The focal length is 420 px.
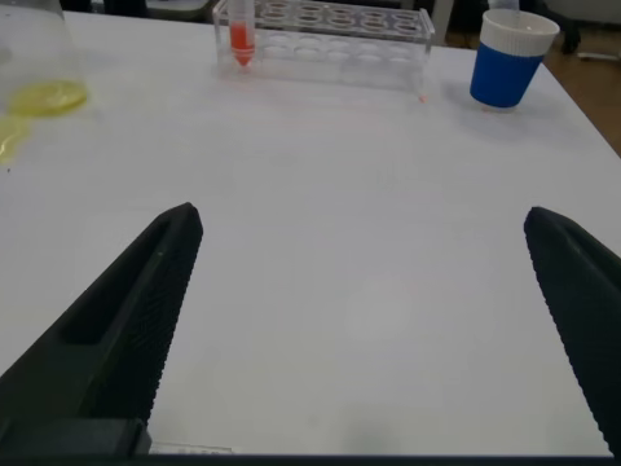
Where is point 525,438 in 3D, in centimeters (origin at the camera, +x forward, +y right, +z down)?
(21.8, 11.7, 11.1)

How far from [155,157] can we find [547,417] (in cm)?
35.7

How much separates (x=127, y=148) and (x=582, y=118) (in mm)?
498

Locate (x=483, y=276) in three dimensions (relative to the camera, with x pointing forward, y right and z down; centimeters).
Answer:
(29.8, 12.6, 3.1)

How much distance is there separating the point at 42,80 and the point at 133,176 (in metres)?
0.14

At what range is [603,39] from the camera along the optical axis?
2.96m

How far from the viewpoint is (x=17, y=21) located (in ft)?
1.21

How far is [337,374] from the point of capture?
241 millimetres

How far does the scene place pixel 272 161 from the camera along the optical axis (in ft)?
1.27

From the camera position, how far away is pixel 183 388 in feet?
0.76

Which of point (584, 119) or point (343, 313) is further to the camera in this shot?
point (584, 119)

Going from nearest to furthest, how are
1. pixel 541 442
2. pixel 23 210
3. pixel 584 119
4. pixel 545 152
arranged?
pixel 541 442, pixel 23 210, pixel 545 152, pixel 584 119

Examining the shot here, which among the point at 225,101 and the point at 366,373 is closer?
the point at 366,373

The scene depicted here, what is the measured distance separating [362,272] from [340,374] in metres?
0.08

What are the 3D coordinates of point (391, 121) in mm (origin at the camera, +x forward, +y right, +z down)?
(449, 87, -120)

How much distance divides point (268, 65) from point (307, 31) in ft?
0.20

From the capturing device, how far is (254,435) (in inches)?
8.50

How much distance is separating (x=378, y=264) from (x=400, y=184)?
0.328 feet

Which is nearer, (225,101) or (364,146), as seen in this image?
(364,146)

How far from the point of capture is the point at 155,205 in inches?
13.27

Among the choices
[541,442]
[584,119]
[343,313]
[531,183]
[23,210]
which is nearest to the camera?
[541,442]

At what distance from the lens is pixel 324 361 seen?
9.71 inches

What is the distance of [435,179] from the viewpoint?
37.8 centimetres
